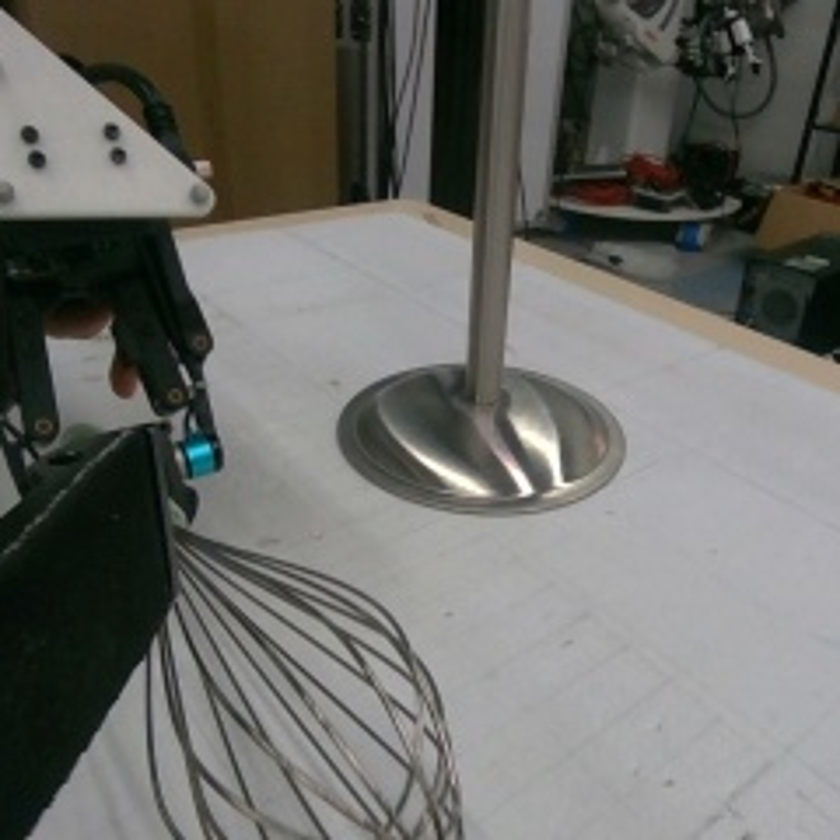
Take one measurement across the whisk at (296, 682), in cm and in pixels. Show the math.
Physical size ≈ 9.2 cm
Endpoints: (148, 680), (431, 684)
Apparent size = √((431 − 148)² + (684 − 680)²) = 283 px
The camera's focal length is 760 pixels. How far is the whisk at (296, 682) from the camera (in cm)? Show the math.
Distance from the camera = focal length × physical size ÷ apparent size = 760 × 9.2 ÷ 283 = 24.7 cm
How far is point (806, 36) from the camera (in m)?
2.967
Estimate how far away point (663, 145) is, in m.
3.086
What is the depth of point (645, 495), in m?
0.351
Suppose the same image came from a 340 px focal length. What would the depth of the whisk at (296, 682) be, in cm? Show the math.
Distance from the camera = focal length × physical size ÷ apparent size = 340 × 9.2 ÷ 283 = 11.1 cm
